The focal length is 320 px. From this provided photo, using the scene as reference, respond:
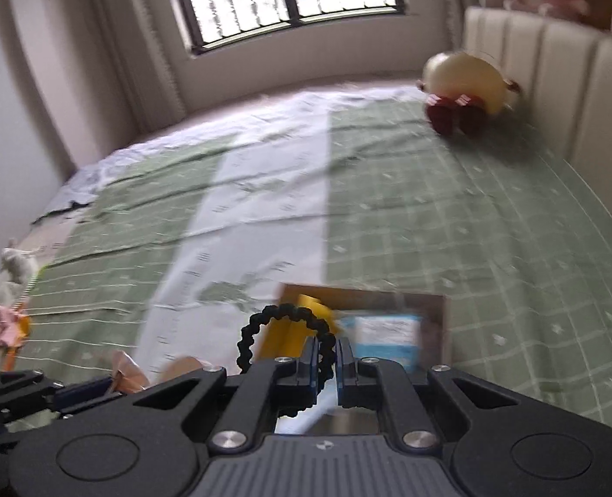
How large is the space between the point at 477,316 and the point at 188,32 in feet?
7.484

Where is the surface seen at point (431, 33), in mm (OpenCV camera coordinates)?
(726, -1314, 1529)

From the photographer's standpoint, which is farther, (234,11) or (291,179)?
(234,11)

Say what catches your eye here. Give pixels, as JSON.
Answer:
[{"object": "black hair tie", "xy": [286, 340]}]

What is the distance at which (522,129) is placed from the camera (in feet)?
2.020

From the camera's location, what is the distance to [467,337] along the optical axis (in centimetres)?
34.1

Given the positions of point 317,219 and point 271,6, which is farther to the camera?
point 271,6

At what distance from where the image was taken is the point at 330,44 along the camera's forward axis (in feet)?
5.553

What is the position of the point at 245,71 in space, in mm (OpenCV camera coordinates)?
(-404, -1143, 1844)

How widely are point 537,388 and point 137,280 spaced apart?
666 millimetres

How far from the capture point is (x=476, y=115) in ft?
2.035

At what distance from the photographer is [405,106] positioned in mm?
891

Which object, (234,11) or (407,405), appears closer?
(407,405)

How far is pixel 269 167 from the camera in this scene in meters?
0.760

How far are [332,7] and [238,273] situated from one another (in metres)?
1.873

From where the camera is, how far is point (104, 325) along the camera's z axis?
49.8cm

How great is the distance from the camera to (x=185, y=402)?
0.215 feet

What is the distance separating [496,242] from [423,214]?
133 millimetres
